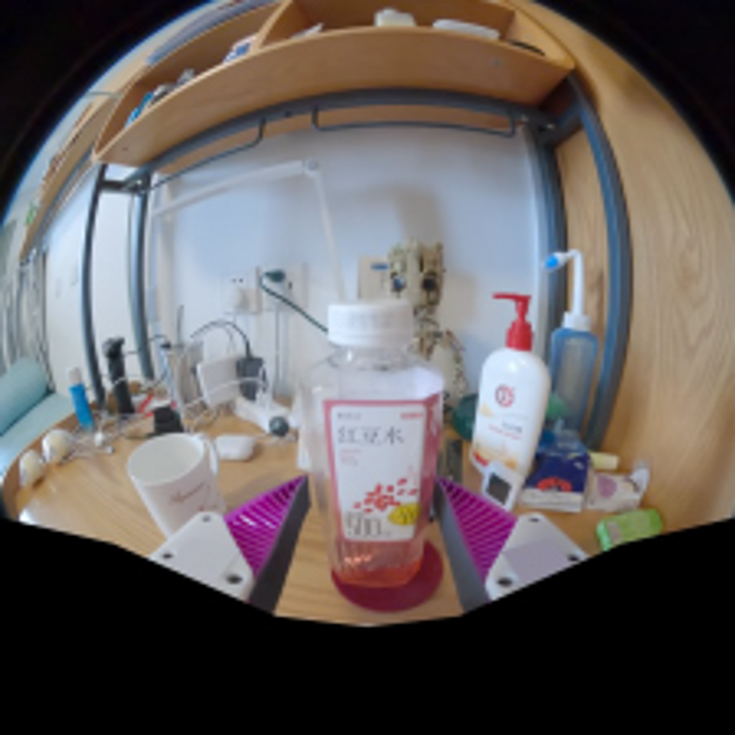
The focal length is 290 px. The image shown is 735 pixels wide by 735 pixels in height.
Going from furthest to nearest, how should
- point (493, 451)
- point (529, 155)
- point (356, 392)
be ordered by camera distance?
point (529, 155)
point (493, 451)
point (356, 392)

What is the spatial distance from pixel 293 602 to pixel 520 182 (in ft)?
2.06

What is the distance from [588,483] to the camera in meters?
0.21

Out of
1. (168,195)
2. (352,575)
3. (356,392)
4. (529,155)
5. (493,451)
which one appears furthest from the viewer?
(168,195)

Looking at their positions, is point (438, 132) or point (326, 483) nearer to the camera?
point (326, 483)

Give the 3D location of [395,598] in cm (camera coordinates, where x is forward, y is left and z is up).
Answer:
(15.0, -1.9, -16.3)

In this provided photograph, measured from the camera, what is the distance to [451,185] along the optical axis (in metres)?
0.39

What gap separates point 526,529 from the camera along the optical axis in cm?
8.4

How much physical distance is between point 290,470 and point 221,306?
1.173ft

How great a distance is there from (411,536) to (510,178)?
0.53 meters

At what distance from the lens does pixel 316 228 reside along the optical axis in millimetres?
440

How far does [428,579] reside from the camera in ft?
0.54

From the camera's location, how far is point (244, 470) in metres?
0.30

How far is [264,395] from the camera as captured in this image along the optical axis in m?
0.41

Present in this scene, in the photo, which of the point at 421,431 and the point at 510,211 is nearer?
the point at 421,431

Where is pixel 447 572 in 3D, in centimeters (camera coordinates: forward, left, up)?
(17.0, -6.0, -15.7)

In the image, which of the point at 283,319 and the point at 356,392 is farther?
the point at 283,319

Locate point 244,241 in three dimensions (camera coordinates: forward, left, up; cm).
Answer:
(45.8, 22.8, 23.1)

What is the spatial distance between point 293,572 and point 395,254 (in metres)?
0.33

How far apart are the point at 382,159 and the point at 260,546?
1.713 feet

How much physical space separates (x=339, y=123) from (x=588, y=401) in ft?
1.63

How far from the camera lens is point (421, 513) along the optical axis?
13.9cm

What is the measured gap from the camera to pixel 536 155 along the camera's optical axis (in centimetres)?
32.4
